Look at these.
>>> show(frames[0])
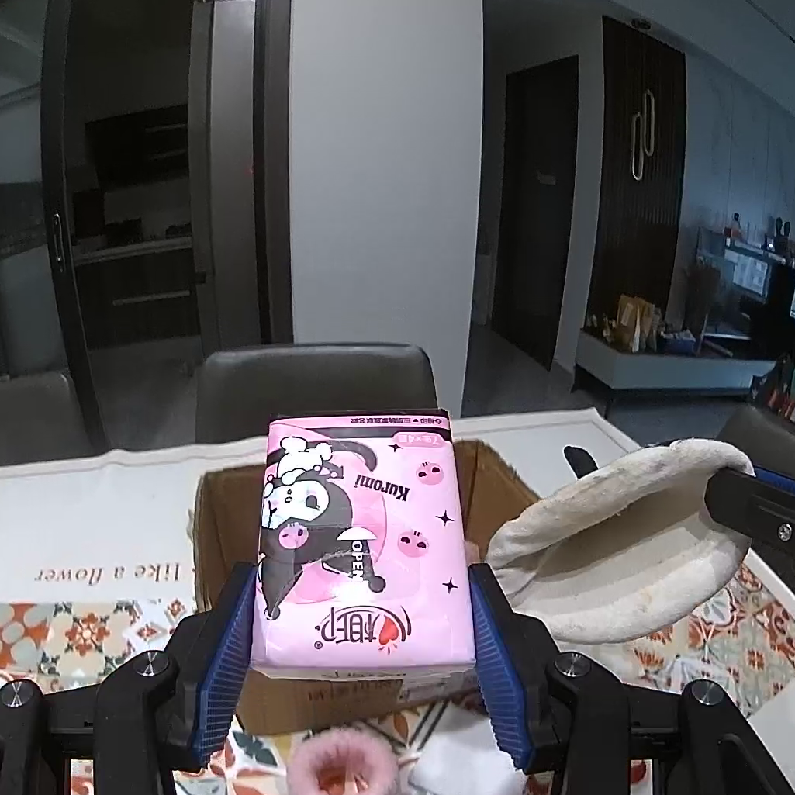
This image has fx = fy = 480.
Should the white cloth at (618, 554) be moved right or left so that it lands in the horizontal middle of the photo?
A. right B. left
B
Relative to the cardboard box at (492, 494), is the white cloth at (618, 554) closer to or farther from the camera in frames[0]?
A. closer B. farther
A
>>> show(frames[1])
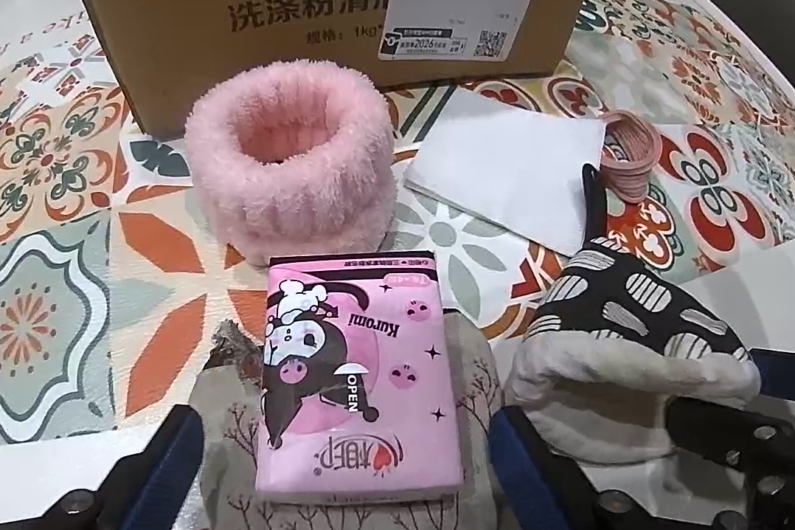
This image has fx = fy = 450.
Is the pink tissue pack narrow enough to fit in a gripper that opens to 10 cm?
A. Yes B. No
A
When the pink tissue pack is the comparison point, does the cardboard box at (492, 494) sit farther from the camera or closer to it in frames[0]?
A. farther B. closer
A
